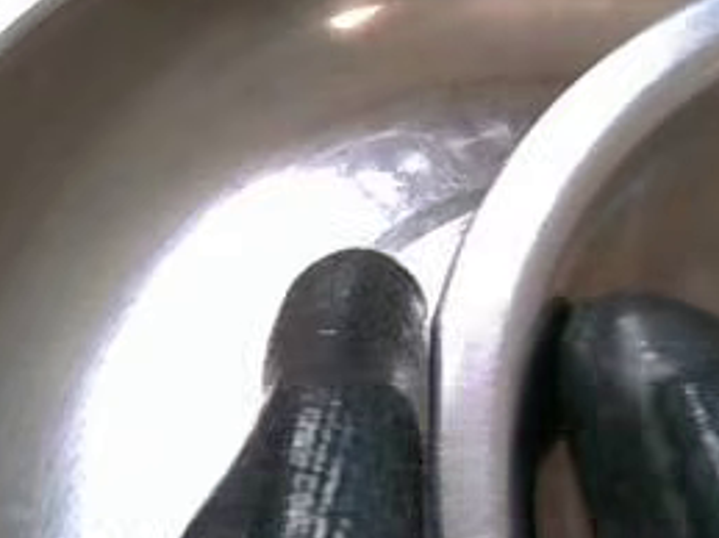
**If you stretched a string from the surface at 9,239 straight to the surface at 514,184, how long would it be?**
Roughly 7.0 centimeters

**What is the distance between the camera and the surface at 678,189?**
Roughly 10.9 centimeters

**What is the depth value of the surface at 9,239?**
Roughly 13.8 centimeters

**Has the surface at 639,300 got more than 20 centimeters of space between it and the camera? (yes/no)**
No

